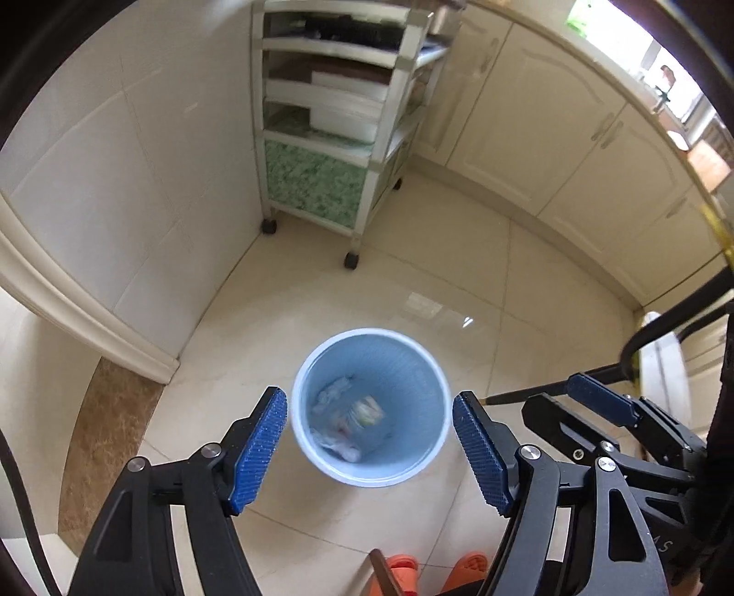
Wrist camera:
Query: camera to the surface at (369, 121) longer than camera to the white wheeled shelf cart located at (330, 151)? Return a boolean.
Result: false
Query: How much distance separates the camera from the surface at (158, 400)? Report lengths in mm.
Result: 644 millimetres
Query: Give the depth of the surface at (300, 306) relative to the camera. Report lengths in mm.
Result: 835 millimetres
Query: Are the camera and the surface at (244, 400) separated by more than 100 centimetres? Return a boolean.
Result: false
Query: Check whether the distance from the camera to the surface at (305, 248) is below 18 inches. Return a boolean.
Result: false
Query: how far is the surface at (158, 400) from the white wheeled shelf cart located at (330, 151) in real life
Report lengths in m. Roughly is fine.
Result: 0.81 metres
